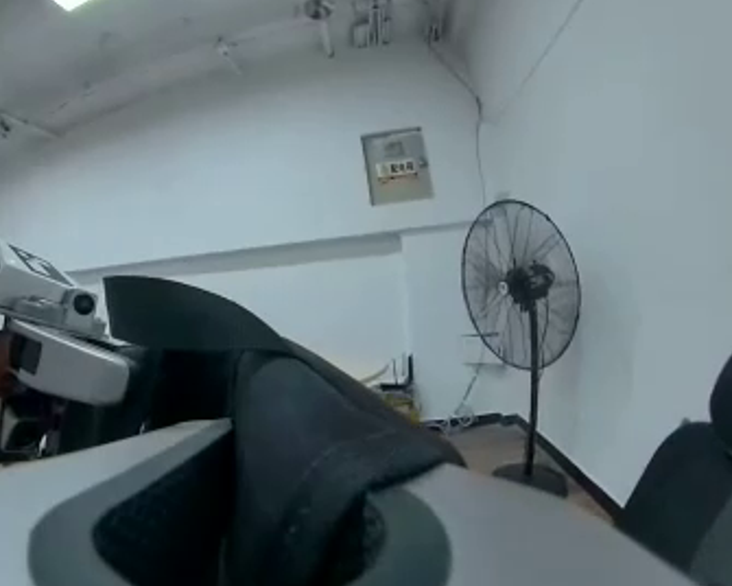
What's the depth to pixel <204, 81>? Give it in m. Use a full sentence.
The z-distance from the camera to pixel <204, 81> is 2.28 m.
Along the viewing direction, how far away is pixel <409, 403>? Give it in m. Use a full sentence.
The photo places pixel <409, 403> at a depth of 2.28 m.
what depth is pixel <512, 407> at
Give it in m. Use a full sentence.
Seen from the camera, pixel <512, 407> lies at a depth of 2.46 m.
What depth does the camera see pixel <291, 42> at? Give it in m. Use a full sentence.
From the viewpoint of this photo, pixel <291, 42> is 2.18 m away.
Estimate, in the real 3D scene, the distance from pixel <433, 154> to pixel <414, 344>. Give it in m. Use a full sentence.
A straight line from pixel <433, 154> to pixel <414, 344> would be 1.39 m long.
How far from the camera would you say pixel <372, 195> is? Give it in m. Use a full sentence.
Along the camera's viewing axis, pixel <372, 195> is 2.39 m out.
